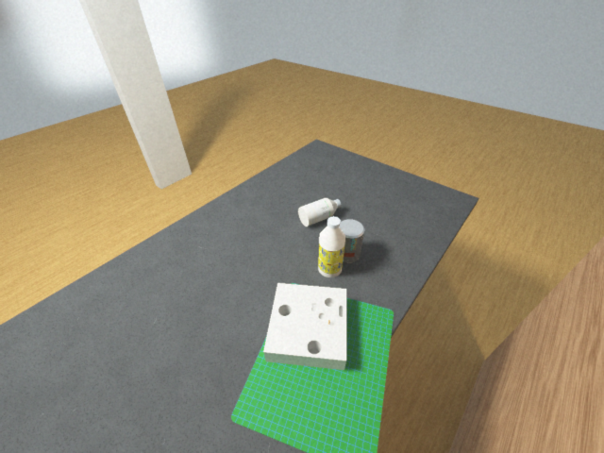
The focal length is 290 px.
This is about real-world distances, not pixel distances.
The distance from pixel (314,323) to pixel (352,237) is 24 centimeters.
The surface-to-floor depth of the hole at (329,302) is 2 centimeters.
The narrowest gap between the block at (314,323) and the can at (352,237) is 12 centimeters.
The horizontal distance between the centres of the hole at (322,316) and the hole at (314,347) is 7 centimeters.
